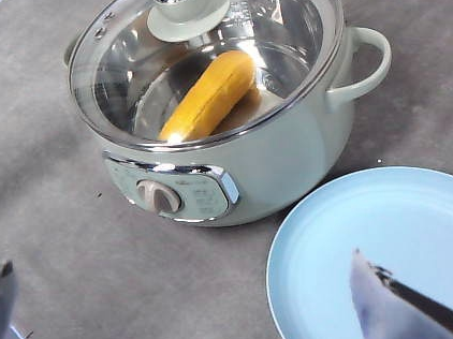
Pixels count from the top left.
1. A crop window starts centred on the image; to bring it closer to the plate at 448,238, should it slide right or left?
Right
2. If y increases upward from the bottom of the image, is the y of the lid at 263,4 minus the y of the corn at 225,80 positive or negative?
Positive
